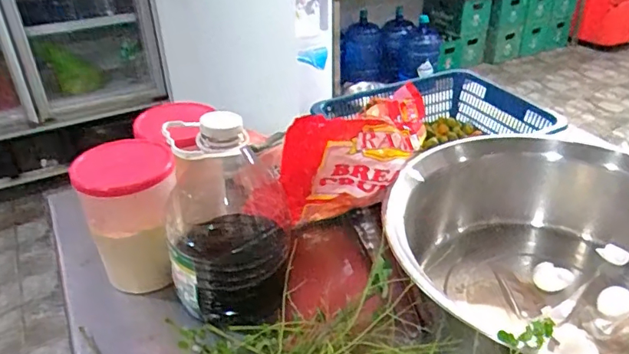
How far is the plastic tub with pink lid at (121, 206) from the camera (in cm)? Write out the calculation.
Opposite edges: (128, 138), (128, 293)
Actual size ≈ 21.8 cm
Size in pixels = 293 − 138 = 155 px
Focal length ≈ 500 px
Depth = focal length × actual size ÷ size in pixels = 500 × 21.8 ÷ 155 = 70.3 cm
